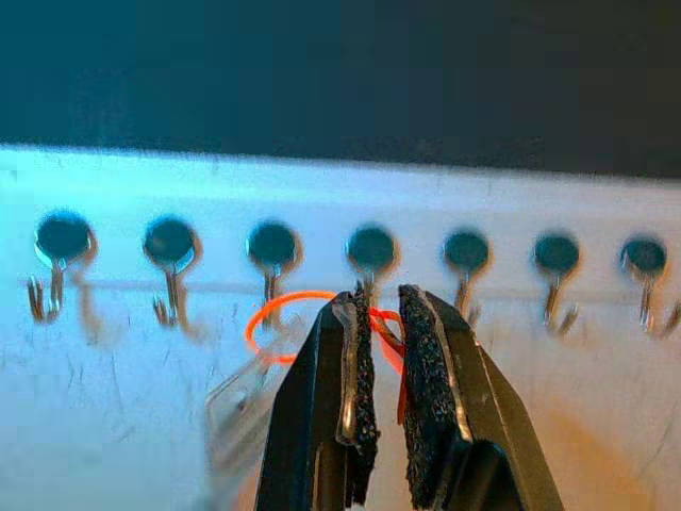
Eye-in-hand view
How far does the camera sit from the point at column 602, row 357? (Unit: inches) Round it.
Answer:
8 in, roughly.
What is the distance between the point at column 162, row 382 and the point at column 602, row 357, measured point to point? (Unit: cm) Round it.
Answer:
Approximately 20 cm.
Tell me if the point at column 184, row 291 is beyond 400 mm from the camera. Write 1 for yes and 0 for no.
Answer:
0
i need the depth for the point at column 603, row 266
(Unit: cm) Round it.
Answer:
Somewhere near 20 cm.
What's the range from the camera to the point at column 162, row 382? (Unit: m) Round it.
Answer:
0.18 m, roughly.
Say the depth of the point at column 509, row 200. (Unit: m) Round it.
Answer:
Around 0.20 m.
